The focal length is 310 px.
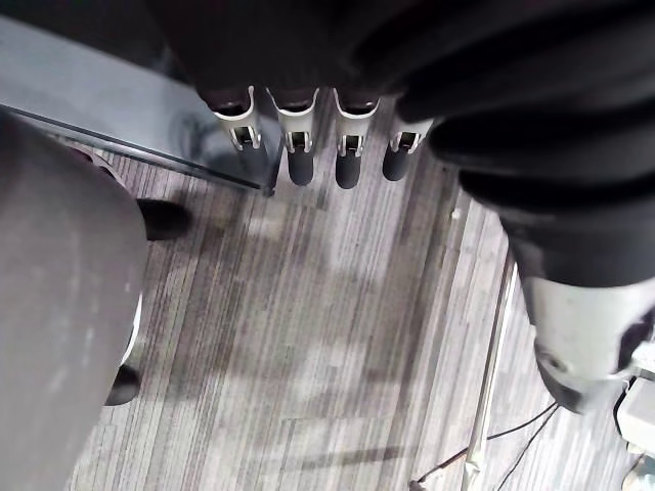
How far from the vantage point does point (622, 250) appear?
69mm

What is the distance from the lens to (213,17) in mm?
62

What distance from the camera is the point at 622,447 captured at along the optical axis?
1.298 m

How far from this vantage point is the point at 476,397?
887 millimetres

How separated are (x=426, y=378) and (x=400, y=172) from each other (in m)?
0.752

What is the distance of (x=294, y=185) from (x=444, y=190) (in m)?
0.383

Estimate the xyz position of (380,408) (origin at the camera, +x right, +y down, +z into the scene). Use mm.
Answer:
(105, 370, 749)

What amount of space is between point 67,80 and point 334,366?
25.02 inches

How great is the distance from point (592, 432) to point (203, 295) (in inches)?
58.50

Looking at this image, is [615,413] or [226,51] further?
[615,413]

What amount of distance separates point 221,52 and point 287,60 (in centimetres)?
1.5

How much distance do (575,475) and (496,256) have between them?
968mm

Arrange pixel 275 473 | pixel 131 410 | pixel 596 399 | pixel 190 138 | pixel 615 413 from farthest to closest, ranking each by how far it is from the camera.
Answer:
pixel 615 413, pixel 275 473, pixel 131 410, pixel 190 138, pixel 596 399

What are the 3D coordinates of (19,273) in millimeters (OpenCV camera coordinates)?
(-141, 8, 138)

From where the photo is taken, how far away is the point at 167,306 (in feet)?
1.780

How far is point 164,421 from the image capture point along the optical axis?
1.823 ft

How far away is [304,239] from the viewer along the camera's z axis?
62.9 cm

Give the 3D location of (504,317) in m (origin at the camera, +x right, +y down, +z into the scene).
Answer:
(0.370, 0.139, 0.688)

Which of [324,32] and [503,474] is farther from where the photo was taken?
[503,474]

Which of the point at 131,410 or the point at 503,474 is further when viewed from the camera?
the point at 503,474

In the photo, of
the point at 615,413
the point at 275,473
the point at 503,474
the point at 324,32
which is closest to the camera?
the point at 324,32

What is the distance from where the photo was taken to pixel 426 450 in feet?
2.699

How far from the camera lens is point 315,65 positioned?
2.82 inches
